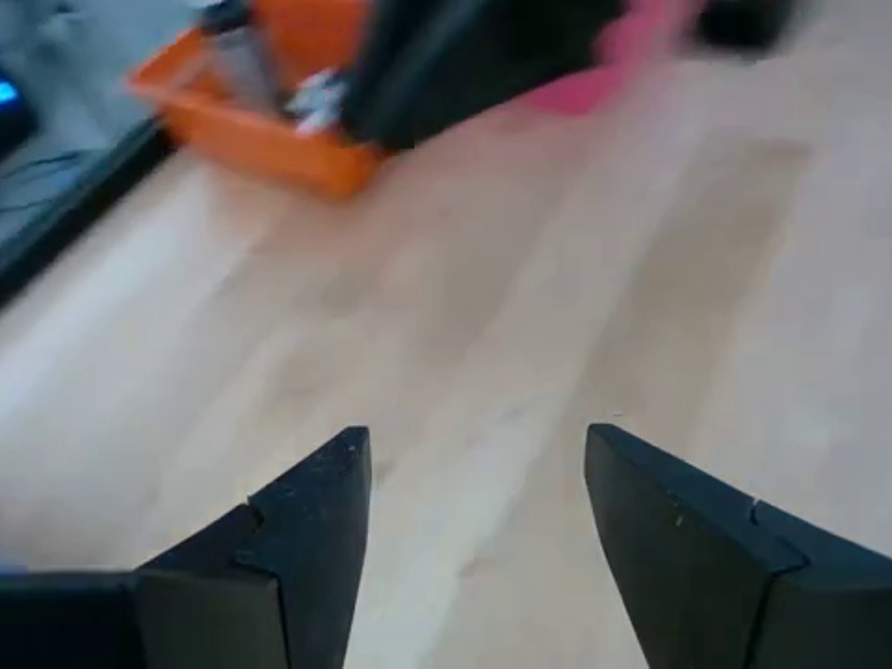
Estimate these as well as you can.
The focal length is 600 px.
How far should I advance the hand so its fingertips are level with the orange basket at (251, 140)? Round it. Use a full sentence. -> Measured along the approach axis, the fingertips are short of the orange basket by 24 cm.
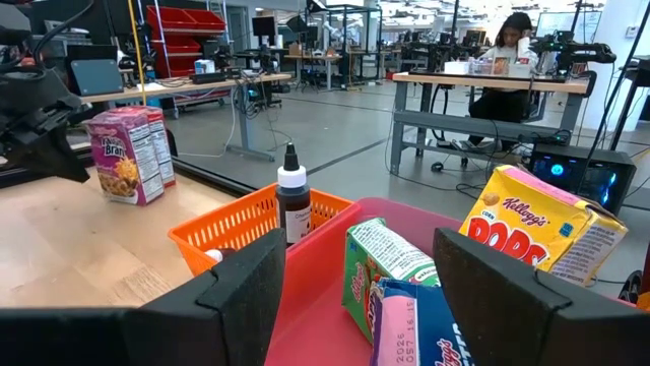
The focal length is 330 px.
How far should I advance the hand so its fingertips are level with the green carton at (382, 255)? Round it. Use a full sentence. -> Measured along the approach axis, the fingertips are short of the green carton at (382, 255) by 9 cm.
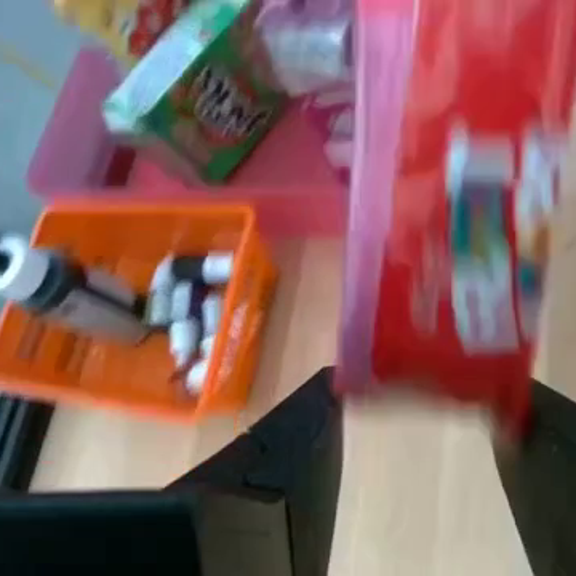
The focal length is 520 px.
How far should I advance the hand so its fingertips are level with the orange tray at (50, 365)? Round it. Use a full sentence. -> Measured along the approach axis, the fingertips are short of the orange tray by 17 cm.
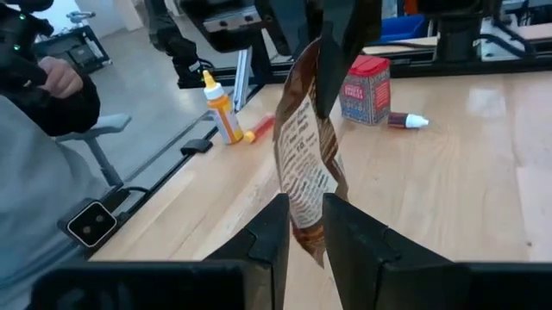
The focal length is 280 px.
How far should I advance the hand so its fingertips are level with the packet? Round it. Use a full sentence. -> Measured along the approach axis, the fingertips are short of the packet by 4 cm.
